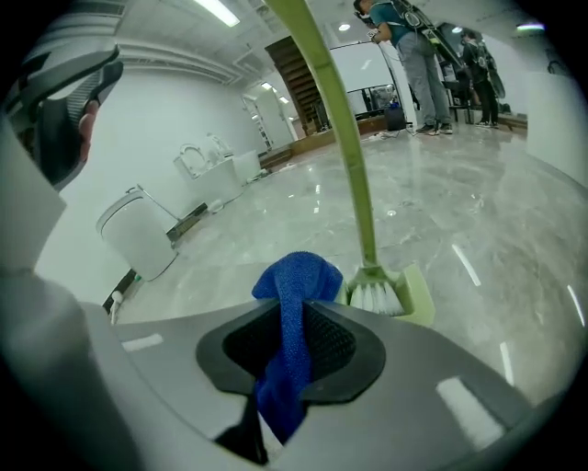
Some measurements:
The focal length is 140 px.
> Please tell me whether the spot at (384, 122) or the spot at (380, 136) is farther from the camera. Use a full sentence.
For the spot at (384, 122) versus the spot at (380, 136), the deeper object is the spot at (384, 122).
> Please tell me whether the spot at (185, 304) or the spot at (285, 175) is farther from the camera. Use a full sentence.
For the spot at (185, 304) versus the spot at (285, 175), the deeper object is the spot at (285, 175).
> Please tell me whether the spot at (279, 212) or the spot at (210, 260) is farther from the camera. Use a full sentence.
For the spot at (279, 212) versus the spot at (210, 260), the deeper object is the spot at (279, 212).
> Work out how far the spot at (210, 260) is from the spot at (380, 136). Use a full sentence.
The actual distance between the spot at (210, 260) and the spot at (380, 136) is close to 2.021 m.
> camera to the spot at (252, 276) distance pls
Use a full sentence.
The depth at the spot at (252, 276) is 0.349 m.
